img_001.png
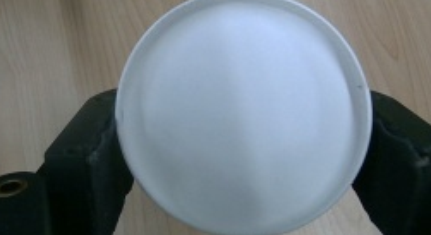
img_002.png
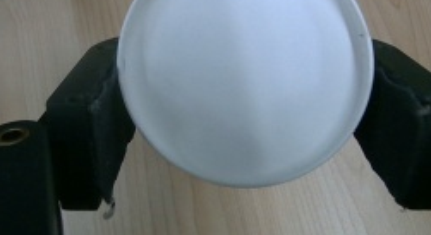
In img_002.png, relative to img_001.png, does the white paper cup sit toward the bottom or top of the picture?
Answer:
Top.
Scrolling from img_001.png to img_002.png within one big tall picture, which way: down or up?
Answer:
Down.
